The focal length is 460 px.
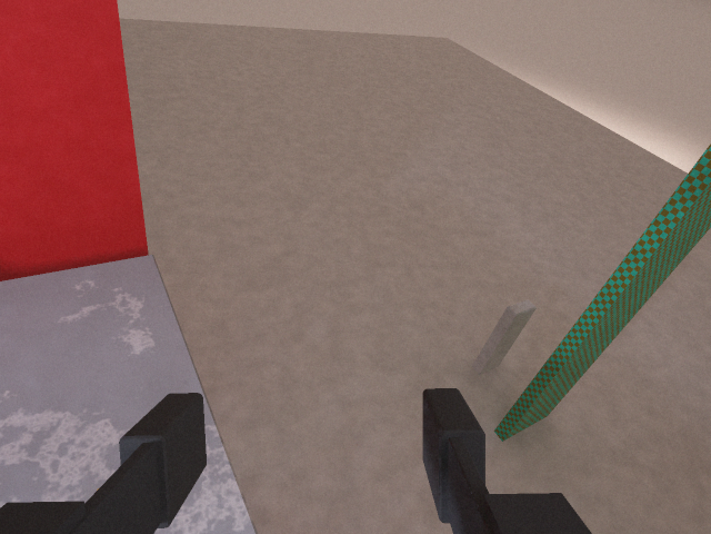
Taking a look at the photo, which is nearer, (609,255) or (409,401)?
(409,401)

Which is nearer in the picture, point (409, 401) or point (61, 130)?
point (61, 130)

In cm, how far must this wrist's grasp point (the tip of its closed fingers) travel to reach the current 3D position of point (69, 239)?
61.1

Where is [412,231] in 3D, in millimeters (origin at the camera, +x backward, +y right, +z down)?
(-2318, 290, -177)

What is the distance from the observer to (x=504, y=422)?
1473 mm

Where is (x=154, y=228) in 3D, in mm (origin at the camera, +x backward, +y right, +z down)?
(-1954, -855, -163)

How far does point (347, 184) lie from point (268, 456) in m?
1.60

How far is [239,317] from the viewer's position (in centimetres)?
168.0

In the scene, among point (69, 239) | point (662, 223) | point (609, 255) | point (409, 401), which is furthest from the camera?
point (609, 255)

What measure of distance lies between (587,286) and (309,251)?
137.7 cm

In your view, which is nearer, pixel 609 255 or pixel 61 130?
pixel 61 130

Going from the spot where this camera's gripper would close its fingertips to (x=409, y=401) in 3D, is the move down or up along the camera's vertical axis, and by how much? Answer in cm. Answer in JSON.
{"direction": "down", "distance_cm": 40.7}

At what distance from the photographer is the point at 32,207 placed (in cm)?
56.1

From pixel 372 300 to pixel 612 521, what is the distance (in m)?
1.07

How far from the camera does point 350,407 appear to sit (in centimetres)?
149.0

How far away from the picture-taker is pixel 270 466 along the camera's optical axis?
51.06 inches

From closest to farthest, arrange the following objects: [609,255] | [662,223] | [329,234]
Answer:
[662,223], [329,234], [609,255]

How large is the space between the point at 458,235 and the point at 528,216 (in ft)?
1.89

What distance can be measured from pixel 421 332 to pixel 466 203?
1.11 meters

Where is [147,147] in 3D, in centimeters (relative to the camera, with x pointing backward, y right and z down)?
(-242.2, -110.1, -63.1)

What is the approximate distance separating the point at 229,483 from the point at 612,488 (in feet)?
4.97

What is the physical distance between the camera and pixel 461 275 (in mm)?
2130

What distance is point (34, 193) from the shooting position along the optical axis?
55.2 centimetres

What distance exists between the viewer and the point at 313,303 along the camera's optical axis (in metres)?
1.81

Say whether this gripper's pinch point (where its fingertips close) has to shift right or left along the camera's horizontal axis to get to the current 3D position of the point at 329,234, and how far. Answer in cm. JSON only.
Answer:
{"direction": "left", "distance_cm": 11.1}

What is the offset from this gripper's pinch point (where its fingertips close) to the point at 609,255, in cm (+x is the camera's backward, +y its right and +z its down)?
(-239.2, 141.1, -11.1)

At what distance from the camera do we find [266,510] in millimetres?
1210
